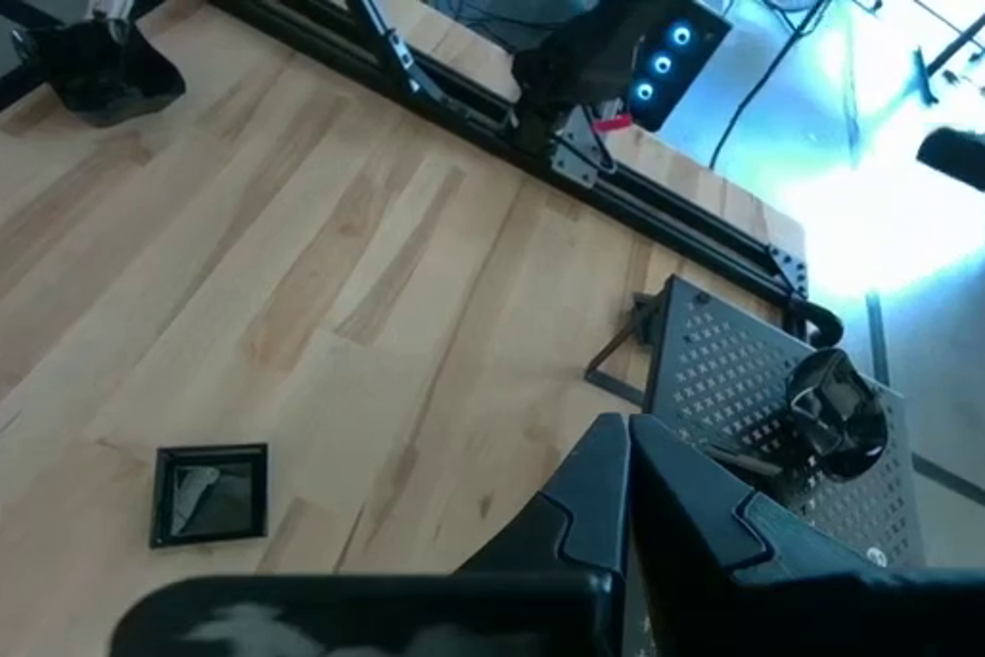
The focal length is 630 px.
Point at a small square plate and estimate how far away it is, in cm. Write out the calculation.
Pixel: (211, 477)
Edges: (208, 447), (208, 541)
Apparent span = 541 - 447 = 94 px
Actual span ≈ 5.9 cm
Depth = focal length * actual span / apparent span = 630 * 5.9 / 94 = 39.5 cm
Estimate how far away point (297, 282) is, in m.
0.50
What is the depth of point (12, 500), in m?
0.35
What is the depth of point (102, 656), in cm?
33.6
